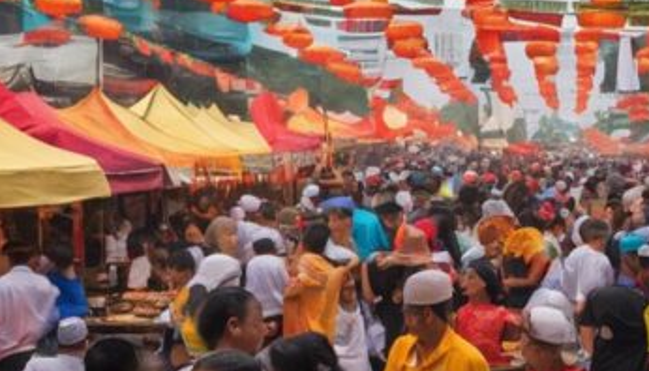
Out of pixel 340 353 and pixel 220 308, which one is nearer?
pixel 220 308

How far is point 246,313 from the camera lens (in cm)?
497

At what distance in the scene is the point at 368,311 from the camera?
8494 mm

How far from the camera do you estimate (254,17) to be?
13.5 meters

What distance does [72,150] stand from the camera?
12.7 metres

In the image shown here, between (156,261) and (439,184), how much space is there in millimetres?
10205

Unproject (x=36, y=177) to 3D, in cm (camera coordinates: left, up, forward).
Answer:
(253, 9, 1006)

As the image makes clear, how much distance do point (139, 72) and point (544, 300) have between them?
124 ft

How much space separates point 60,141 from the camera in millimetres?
12895

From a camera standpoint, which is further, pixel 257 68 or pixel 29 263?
pixel 257 68

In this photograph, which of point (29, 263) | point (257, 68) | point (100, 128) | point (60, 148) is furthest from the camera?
point (257, 68)

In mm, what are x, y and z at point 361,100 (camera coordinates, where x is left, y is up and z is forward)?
(-2291, 5320, 68158)

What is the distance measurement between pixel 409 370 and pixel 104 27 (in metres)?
11.4

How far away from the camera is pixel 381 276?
864cm

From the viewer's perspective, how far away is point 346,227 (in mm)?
10096

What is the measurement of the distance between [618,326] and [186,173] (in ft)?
33.0

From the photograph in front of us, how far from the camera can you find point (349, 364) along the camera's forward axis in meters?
7.24

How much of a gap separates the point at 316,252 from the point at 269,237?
2.19 metres

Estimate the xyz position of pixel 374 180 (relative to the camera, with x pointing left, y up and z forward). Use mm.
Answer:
(-1019, 99, 22309)

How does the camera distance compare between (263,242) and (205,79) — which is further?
(205,79)

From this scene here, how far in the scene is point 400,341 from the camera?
17.1ft

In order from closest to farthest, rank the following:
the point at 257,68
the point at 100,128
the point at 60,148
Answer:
the point at 60,148
the point at 100,128
the point at 257,68

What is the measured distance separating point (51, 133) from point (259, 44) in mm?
40241
